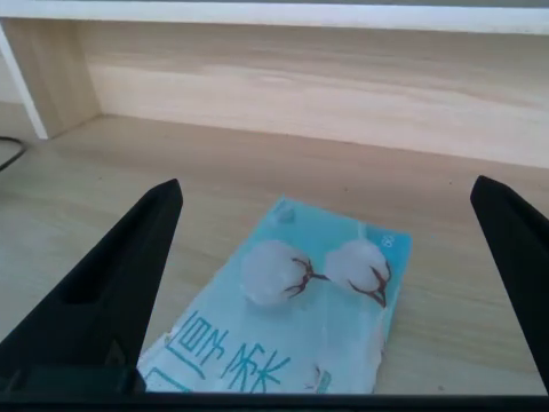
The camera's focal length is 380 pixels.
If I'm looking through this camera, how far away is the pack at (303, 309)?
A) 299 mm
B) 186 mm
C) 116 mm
B)
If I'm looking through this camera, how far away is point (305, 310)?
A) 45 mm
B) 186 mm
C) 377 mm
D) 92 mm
B)
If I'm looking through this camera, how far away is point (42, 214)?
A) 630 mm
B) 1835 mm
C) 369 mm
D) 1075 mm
C)
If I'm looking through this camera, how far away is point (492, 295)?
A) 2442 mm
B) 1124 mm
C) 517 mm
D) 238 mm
D)
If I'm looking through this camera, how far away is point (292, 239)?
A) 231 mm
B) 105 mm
A)
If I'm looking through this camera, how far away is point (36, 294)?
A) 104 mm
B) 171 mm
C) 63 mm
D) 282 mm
D)
